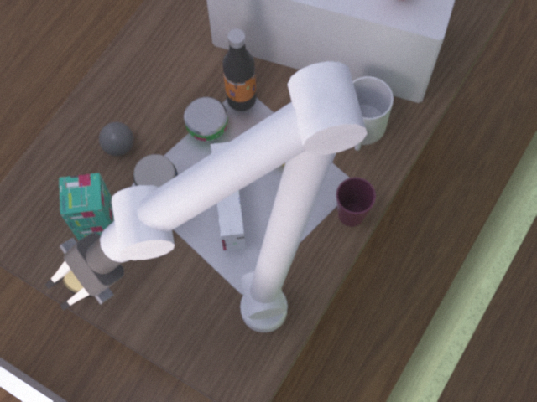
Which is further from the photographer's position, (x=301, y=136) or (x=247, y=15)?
(x=247, y=15)

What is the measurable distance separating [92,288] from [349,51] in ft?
2.46

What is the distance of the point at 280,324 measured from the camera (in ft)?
5.00

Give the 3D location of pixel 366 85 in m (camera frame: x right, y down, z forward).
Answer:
(0.188, -0.222, 1.623)

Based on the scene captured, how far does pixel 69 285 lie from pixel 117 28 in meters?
1.15

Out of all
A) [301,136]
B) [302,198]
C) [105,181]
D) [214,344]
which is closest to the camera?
[301,136]

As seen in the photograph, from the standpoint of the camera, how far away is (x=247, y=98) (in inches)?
65.08

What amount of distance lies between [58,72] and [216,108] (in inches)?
36.66

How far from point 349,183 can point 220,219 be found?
0.25 metres

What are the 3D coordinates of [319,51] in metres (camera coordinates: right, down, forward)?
(0.099, -0.291, 1.642)

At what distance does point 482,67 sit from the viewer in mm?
2414

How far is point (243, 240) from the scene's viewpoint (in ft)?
5.06

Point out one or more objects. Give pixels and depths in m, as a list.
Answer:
- bottle (239, 73): 1.560 m
- ball (116, 139): 1.606 m

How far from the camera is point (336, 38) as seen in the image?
5.191 ft

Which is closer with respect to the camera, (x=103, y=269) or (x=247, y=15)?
(x=103, y=269)

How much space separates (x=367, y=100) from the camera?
1.68 m

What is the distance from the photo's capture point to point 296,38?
1.63m

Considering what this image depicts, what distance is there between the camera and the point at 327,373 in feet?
6.90
